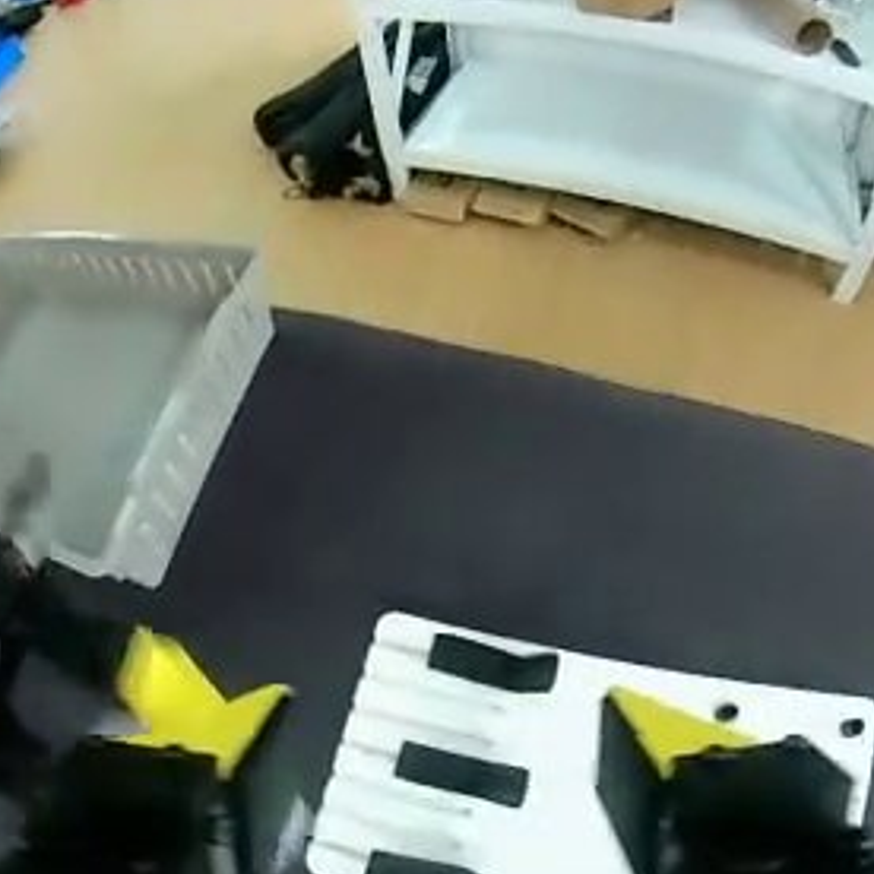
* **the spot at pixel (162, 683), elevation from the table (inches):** 8.2
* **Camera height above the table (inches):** 14.6
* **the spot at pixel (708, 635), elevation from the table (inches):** 0.0
